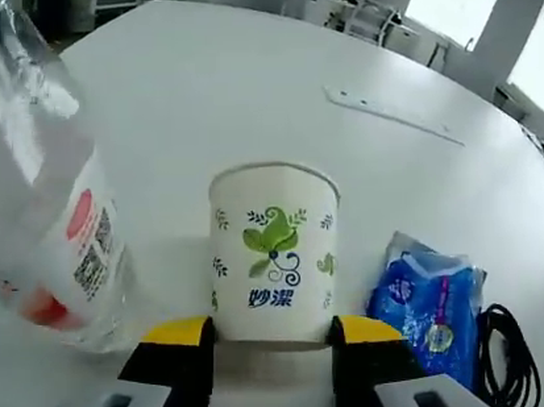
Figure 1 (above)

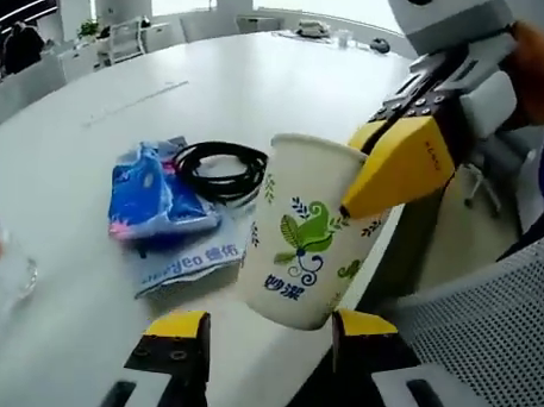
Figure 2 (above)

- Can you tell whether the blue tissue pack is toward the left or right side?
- Left
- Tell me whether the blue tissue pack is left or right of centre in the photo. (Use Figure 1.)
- Right
